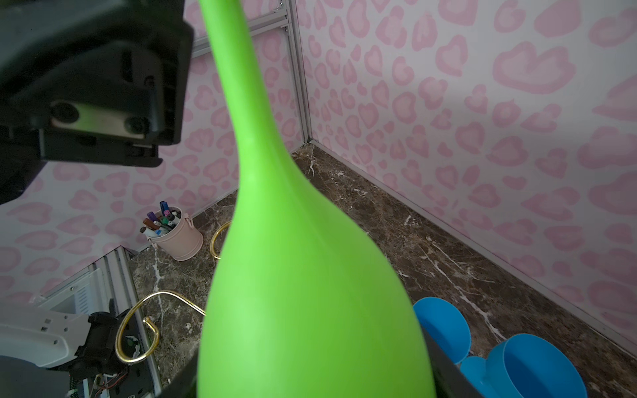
[INFO] front-most of point (268, 66), point (464, 132): Point (464, 132).
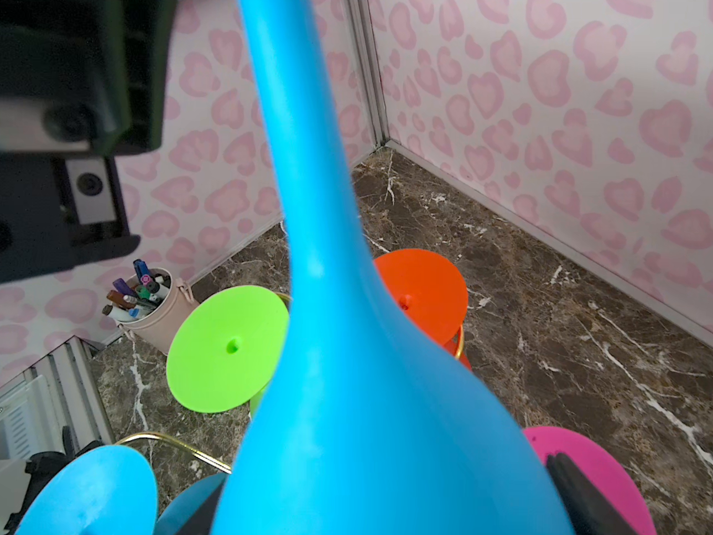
[INFO] front-most of point (111, 91), point (577, 409): Point (111, 91).
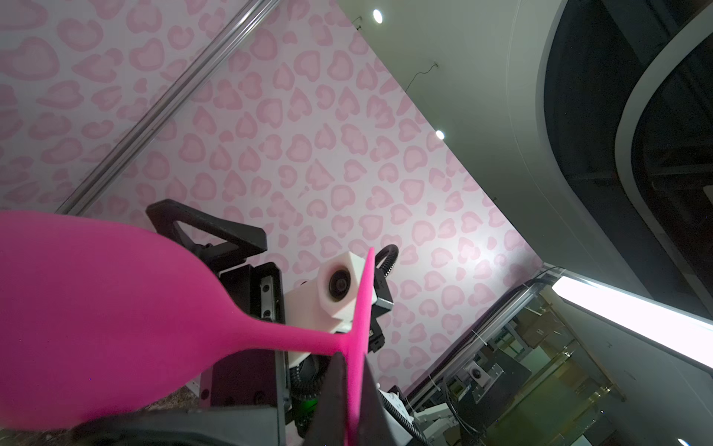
[INFO] front-most of point (222, 188), point (616, 206): Point (222, 188).
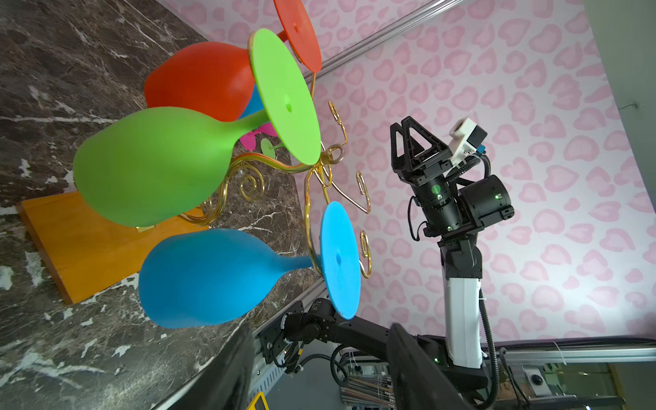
[INFO] front-most of point (348, 32), point (54, 366): Point (54, 366).
